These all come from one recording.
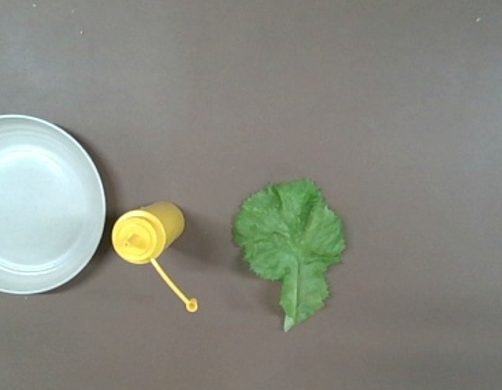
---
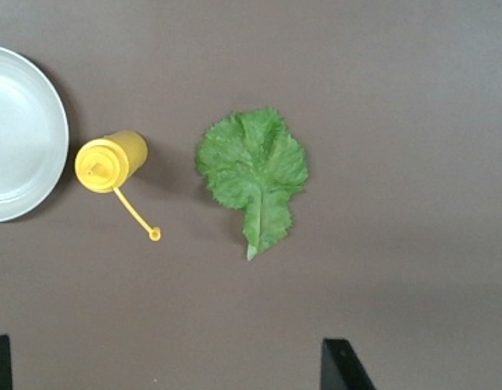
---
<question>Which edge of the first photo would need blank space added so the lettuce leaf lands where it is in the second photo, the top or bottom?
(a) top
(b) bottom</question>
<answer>b</answer>
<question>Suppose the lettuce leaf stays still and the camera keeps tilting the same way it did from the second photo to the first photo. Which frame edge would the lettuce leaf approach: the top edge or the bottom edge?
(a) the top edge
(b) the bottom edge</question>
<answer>b</answer>
